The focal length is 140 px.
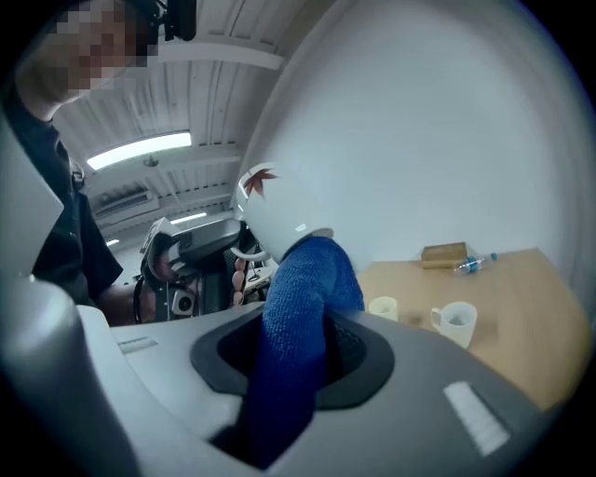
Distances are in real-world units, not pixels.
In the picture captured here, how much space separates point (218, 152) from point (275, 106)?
1396 millimetres

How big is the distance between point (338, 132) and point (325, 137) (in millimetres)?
130

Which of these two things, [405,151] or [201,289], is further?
[405,151]

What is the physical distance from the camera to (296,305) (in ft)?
0.245

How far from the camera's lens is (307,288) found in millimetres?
82

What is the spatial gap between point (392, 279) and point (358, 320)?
0.733 m

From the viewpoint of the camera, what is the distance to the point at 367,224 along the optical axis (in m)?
0.914

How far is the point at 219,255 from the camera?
0.441ft

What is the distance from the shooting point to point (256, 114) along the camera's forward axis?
1.607 meters

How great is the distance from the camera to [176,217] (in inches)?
130.36

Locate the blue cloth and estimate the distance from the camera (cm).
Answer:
[296,320], 7.0 cm

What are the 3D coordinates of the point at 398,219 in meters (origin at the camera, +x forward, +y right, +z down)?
(0.725, 0.604, -0.099)

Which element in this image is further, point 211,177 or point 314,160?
point 211,177

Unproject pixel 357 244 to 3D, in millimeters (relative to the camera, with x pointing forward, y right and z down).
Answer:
(1037, 471, 66)

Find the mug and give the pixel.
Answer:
[277,213]

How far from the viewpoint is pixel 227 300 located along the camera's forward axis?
0.449 feet

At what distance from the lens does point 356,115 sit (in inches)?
27.17

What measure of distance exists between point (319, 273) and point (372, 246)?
3.246 ft

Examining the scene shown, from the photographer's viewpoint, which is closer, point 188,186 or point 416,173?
point 416,173
